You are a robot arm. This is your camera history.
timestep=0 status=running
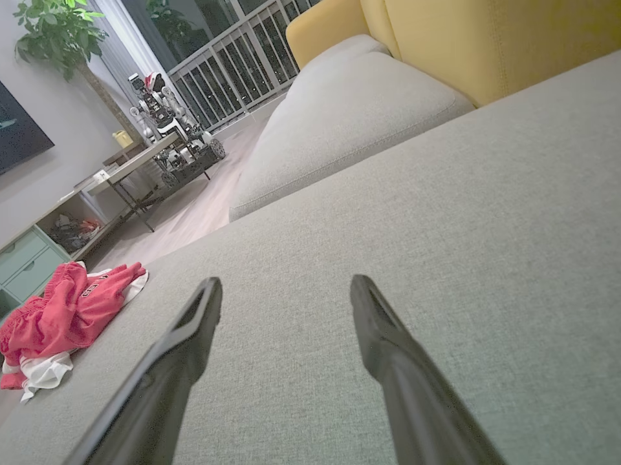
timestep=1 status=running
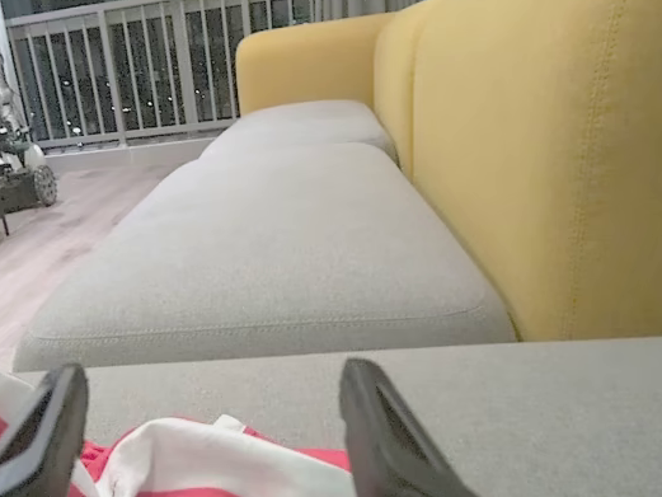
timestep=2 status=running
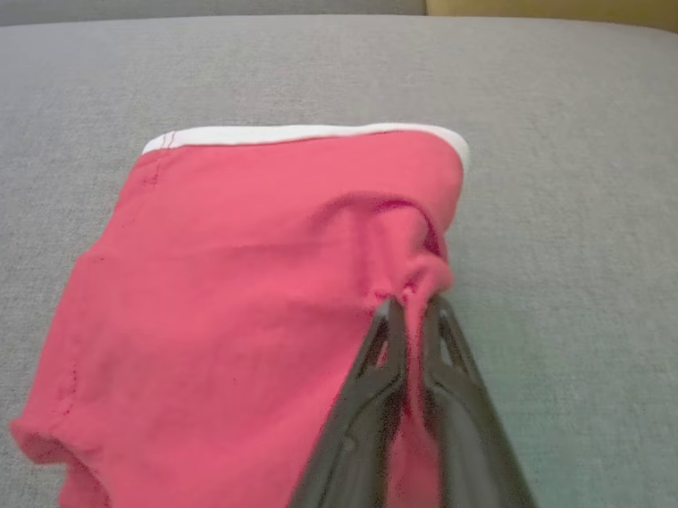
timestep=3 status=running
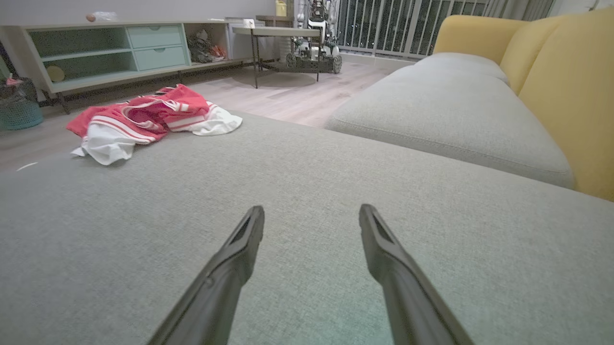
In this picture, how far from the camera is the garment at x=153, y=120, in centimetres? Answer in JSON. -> {"value_cm": 37.3}
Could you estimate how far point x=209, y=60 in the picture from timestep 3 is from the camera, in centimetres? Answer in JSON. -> {"value_cm": 231.3}
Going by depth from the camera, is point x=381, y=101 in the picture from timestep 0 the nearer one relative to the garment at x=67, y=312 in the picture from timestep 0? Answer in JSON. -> {"value": false}
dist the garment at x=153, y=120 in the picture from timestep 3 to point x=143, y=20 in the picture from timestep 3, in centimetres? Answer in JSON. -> {"value_cm": 196.5}
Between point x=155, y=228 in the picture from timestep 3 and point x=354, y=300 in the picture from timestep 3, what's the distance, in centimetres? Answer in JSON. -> {"value_cm": 18.2}
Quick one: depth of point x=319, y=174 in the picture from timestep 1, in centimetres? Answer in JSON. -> {"value_cm": 125.3}
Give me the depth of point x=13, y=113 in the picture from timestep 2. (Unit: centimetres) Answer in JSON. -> {"value_cm": 35.0}
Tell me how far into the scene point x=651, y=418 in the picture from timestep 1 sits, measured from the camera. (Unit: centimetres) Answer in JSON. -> {"value_cm": 38.6}
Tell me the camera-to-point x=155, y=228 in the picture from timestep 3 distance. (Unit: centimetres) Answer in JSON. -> {"value_cm": 21.2}
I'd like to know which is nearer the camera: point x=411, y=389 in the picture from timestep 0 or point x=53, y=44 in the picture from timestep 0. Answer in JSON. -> {"value": "point x=411, y=389 in the picture from timestep 0"}
